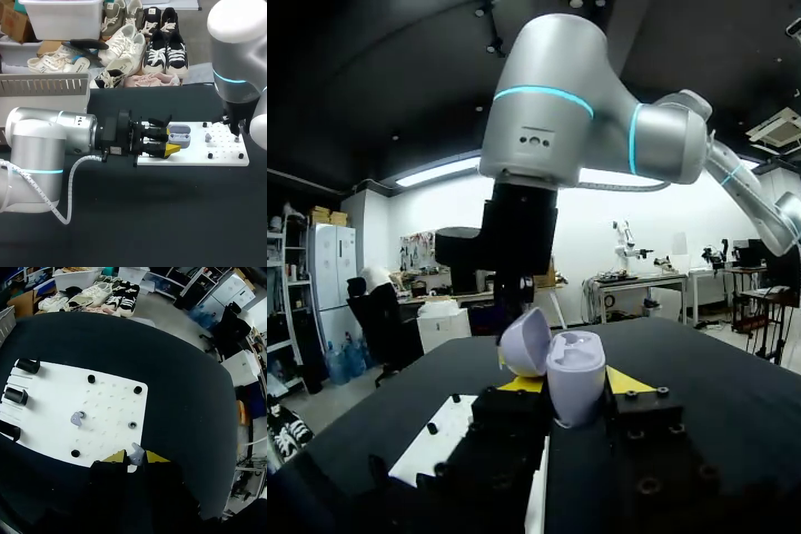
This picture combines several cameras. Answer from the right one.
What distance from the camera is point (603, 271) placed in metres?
3.00

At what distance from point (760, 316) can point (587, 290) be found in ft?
7.55

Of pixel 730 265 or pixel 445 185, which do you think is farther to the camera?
pixel 445 185

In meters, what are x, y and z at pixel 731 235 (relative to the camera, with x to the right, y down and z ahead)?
(3.090, -0.575, 2.745)

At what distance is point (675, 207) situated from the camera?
2.92 m

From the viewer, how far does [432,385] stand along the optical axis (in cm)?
36.8

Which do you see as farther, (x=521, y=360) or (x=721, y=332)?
(x=721, y=332)

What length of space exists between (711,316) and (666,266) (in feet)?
4.43

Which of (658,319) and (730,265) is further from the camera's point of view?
(730,265)

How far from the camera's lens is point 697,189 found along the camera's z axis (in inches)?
113.68

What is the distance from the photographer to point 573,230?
3.09 metres

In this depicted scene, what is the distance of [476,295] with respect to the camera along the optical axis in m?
2.61

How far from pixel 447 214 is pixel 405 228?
851 millimetres

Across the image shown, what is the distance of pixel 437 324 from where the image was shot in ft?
6.78

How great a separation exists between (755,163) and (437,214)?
540.4cm

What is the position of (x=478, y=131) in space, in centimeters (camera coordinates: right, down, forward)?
(-89.2, -192.3, 292.3)

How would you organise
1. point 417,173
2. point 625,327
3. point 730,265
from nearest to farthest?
point 625,327 → point 730,265 → point 417,173

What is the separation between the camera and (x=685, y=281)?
6.983ft

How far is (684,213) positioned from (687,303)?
1.35 meters

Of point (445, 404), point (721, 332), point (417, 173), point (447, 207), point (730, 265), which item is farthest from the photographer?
point (447, 207)

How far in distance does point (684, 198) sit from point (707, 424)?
3649 millimetres

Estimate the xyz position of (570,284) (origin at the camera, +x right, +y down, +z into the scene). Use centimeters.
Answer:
(48.8, 22.7, 305.7)

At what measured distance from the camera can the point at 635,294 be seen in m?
2.95
